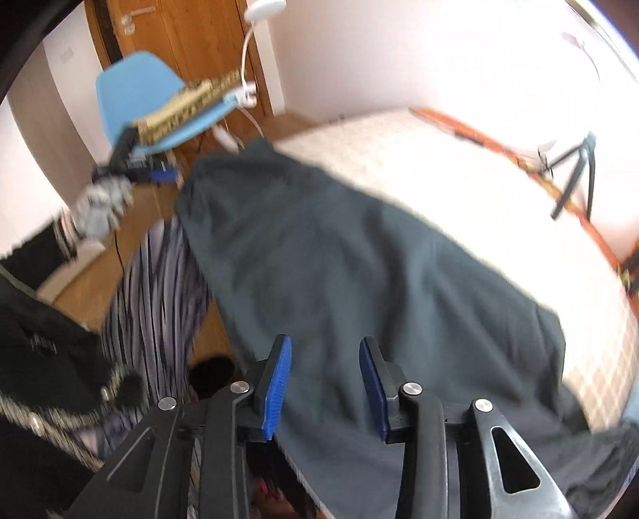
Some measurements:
(1) How far away from the viewer does the point at 380,270 sit?
Options: 42.2 cm | 24.8 cm
Solution: 24.8 cm
(2) Depth-wise, which is further back, the point at 360,216 or the point at 282,79?
Options: the point at 282,79 | the point at 360,216
Solution: the point at 282,79
(3) What distance is the point at 374,188 from the camera at?
Options: 32.6 cm | 17.6 cm | 111.8 cm | 60.4 cm
Solution: 32.6 cm
